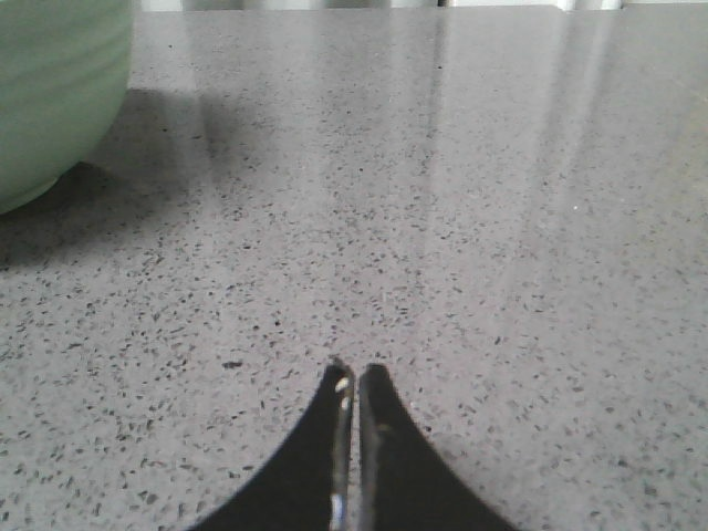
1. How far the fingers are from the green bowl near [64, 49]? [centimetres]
17.2
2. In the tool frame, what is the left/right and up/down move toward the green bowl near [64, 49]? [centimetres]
left by 10.6, then up by 7.1
